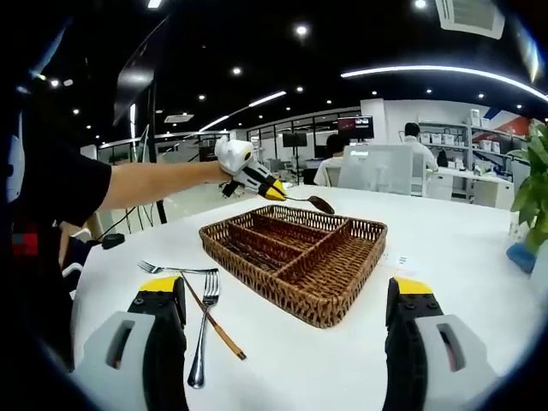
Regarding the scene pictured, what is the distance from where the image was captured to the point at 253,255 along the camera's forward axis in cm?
35.7

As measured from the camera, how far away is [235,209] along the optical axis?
0.718 meters

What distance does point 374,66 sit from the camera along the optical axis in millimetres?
2628

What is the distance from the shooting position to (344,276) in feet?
0.870

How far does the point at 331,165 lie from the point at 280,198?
1486 mm

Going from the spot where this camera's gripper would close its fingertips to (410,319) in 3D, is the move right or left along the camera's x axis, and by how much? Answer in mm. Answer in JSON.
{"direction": "right", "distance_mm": 43}

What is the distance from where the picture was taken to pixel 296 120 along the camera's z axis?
572.5 cm

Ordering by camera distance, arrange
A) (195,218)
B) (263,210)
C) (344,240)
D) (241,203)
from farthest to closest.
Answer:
(241,203)
(195,218)
(263,210)
(344,240)

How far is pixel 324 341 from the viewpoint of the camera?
0.159 meters

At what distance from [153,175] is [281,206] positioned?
35.6cm

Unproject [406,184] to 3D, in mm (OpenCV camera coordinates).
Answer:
(620, -74, 770)

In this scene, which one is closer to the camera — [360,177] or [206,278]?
[206,278]

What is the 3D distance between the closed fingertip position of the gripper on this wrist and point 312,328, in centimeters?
12.1

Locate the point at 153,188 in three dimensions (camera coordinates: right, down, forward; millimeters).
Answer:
(-283, -22, 320)

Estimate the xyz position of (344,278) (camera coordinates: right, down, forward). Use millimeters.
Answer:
(97, 127, 259)

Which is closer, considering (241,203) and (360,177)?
(241,203)

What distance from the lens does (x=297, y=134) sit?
13.687 ft

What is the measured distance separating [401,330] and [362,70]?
161.66 inches

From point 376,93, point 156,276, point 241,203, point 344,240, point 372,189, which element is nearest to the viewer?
point 156,276

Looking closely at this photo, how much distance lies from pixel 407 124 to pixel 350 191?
1.571m

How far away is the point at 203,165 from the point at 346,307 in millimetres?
415

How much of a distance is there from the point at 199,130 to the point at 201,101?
127.6 cm

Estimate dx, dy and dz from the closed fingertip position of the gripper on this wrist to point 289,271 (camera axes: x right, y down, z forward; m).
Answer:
(-0.003, 0.050, 0.121)

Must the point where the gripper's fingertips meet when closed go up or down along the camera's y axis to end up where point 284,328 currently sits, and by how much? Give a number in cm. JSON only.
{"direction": "down", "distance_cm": 10.7}

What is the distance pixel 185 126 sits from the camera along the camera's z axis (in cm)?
505.7

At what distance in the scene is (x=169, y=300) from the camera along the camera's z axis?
7.0cm

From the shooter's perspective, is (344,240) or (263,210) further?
(263,210)
